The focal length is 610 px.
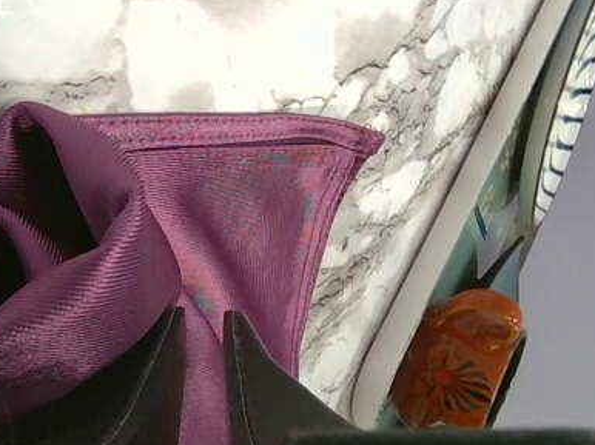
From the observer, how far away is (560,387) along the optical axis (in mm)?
736

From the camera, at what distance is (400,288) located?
13.51 inches

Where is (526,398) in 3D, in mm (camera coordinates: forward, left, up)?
(756, -275, -214)

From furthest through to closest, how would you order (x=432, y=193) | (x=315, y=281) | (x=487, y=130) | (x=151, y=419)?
(x=487, y=130), (x=432, y=193), (x=315, y=281), (x=151, y=419)

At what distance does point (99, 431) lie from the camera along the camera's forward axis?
0.237ft

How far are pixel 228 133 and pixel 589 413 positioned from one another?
713 millimetres

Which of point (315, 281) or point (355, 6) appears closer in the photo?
point (355, 6)

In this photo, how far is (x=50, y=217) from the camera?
0.108m

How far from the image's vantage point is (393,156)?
10.62 inches

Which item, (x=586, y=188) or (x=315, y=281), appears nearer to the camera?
(x=315, y=281)

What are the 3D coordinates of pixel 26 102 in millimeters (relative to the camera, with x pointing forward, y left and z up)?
(99, 46, 20)

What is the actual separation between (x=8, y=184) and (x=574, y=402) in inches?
30.10

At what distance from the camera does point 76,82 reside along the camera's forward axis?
11.1 cm

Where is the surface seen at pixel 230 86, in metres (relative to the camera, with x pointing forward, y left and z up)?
(0.153, 0.017, 0.034)

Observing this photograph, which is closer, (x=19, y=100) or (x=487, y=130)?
(x=19, y=100)

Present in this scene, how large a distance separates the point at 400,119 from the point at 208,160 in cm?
13.2

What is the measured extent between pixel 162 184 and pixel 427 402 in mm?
239

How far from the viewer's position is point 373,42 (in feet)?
0.714

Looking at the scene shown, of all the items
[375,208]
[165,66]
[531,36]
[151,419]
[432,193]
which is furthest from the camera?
[531,36]

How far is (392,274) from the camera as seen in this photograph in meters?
0.323

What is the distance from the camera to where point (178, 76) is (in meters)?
0.135

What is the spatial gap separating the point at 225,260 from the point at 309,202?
43mm

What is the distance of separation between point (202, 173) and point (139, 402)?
7.8 cm
